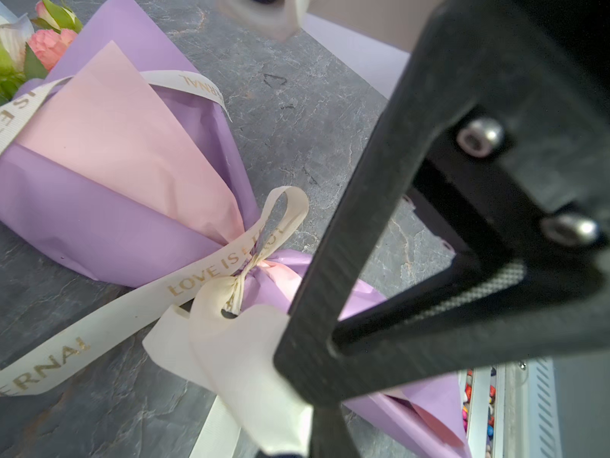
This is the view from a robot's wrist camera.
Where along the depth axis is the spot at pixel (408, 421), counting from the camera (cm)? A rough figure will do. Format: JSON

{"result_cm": 15}

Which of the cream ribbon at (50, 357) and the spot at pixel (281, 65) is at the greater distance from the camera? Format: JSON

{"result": "spot at pixel (281, 65)"}

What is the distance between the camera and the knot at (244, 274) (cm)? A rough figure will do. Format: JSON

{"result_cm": 19}

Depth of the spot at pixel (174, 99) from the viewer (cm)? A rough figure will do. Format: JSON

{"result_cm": 21}

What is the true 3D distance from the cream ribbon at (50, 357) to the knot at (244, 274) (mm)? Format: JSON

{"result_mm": 122}

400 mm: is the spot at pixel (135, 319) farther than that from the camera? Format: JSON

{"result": false}

